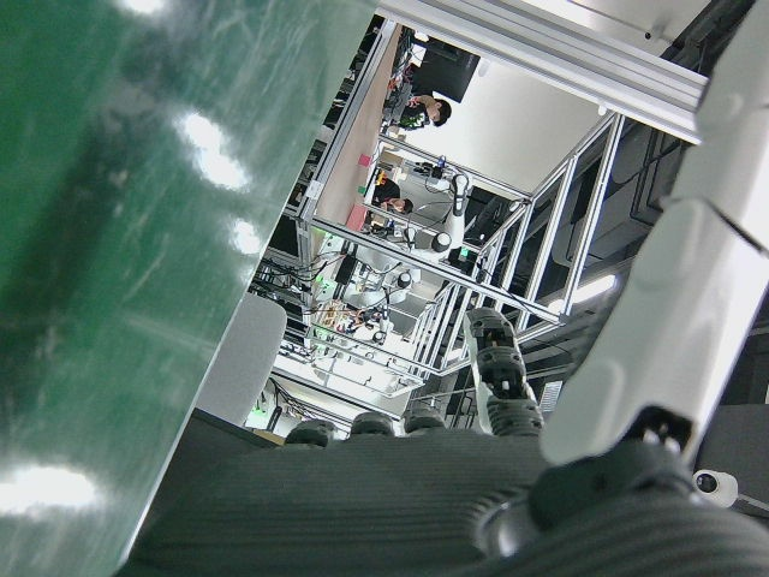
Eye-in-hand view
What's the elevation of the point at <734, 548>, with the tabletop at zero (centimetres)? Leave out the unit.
12

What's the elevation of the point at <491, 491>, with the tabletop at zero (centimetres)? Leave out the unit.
9

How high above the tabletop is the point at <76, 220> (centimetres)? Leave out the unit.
0

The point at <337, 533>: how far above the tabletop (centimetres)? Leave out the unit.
7

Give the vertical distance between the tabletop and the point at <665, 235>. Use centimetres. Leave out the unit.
10

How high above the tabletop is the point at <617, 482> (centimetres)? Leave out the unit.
11

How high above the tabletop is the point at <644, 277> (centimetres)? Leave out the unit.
10

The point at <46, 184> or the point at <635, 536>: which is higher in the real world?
point at <635, 536>

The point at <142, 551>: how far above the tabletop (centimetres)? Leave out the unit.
4

